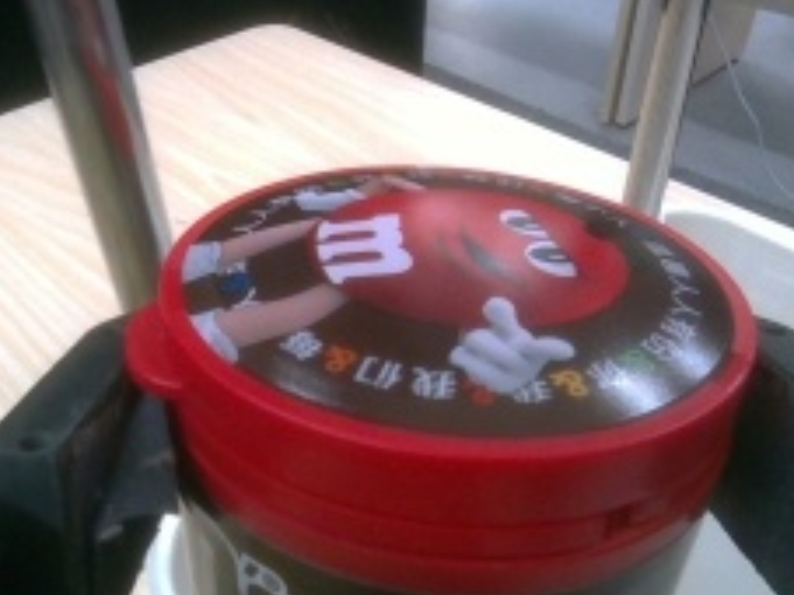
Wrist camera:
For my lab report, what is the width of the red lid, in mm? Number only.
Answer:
61
